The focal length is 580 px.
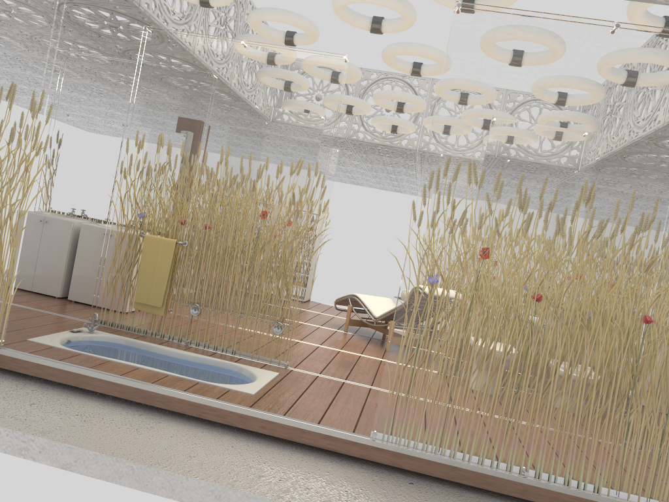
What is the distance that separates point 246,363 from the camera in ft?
15.4

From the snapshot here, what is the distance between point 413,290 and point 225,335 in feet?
6.79

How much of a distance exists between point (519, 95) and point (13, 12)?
325 centimetres

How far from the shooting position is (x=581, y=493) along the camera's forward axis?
3.24m

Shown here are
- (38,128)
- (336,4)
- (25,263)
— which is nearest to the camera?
(38,128)

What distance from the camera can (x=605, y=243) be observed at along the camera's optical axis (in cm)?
322

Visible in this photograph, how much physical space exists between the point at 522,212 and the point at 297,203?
202 cm

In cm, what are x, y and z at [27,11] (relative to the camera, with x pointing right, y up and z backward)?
(-199, 155, -376)

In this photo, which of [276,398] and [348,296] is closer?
[276,398]

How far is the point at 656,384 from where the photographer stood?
3172 millimetres

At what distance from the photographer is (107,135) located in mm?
6341

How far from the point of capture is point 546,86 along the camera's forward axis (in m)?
3.27

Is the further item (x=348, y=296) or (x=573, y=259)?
(x=348, y=296)

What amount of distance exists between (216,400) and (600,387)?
225 cm

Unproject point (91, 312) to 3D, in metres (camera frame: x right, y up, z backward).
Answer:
(-2.11, -0.54, -5.03)

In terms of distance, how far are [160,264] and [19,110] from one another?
1.60 meters

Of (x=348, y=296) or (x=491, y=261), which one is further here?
(x=348, y=296)

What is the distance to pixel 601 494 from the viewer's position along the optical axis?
3.21m

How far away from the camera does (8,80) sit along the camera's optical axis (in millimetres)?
3776

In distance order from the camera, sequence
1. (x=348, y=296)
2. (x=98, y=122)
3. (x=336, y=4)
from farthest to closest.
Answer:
(x=348, y=296) > (x=98, y=122) > (x=336, y=4)

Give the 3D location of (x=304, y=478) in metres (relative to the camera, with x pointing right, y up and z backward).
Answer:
(-0.16, -1.22, -3.11)

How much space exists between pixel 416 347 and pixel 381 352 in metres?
3.02

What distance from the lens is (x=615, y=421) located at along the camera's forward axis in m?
3.20
